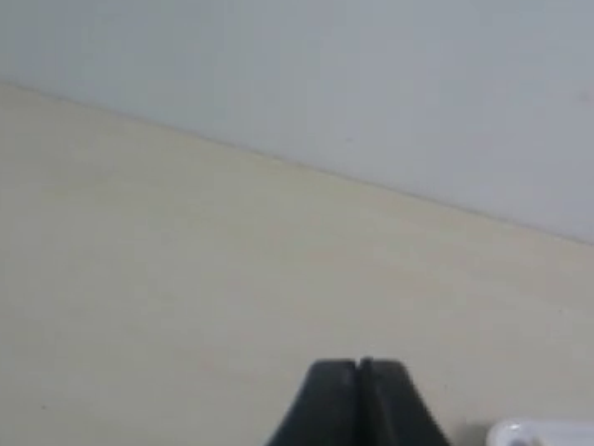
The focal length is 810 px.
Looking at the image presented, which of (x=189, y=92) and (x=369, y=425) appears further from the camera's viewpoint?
(x=189, y=92)

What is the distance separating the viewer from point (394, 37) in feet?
2.09

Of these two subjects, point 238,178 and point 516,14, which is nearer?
point 516,14

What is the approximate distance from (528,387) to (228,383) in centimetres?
19.0

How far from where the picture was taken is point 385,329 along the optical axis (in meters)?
0.53

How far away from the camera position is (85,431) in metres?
0.40

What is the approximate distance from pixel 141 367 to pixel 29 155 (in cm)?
24.5

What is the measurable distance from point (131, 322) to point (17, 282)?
0.07 metres

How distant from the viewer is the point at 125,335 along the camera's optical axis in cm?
47.1

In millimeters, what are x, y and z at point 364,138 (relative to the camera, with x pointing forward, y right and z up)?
(685, 57, 72)

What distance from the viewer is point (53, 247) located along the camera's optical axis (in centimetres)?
52.9

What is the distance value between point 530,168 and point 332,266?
8.21 inches

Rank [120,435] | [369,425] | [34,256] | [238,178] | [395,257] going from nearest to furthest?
[369,425], [120,435], [34,256], [395,257], [238,178]

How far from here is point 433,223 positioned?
67.2 centimetres

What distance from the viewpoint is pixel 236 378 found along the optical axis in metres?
0.46

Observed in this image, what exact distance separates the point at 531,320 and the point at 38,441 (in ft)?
1.11

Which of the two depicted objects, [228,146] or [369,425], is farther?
[228,146]

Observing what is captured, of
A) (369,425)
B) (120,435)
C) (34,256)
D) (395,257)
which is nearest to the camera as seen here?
(369,425)

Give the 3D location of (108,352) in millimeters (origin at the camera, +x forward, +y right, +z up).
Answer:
(456, -102, -70)

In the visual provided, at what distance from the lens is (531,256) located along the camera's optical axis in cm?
66.0

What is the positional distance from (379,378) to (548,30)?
1.845 ft

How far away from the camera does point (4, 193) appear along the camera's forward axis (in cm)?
57.2

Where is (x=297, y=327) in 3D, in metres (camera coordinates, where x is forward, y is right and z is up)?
(0.510, 0.001, -0.065)
